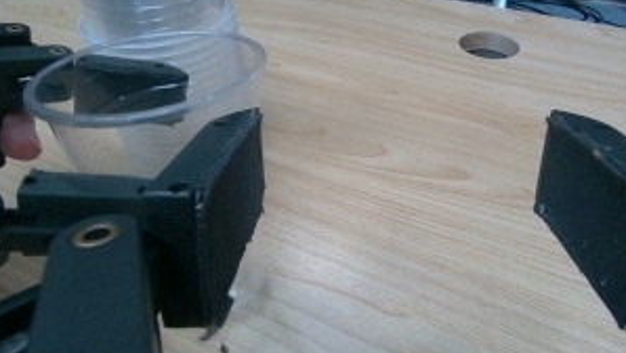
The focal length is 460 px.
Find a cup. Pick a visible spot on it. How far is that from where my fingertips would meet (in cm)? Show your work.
Where the fingertips would meet: pixel (392, 148), depth ~ 11.2 cm
Cup: pixel (133, 95), depth ~ 17.3 cm
Forward = object depth - fingertip depth = 17.3 - 11.2 = 6.1 cm
Right of the fingertips ~ -9.4 cm
Down from the fingertips ~ -1.6 cm
Total distance = sqrt(forward**2 + right**2 + down**2) = sqrt(6.1**2 + (-9.4)**2 + (-1.6)**2) = 11.3 cm
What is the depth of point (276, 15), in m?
0.44
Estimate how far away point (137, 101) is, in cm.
17.5
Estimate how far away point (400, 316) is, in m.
0.19
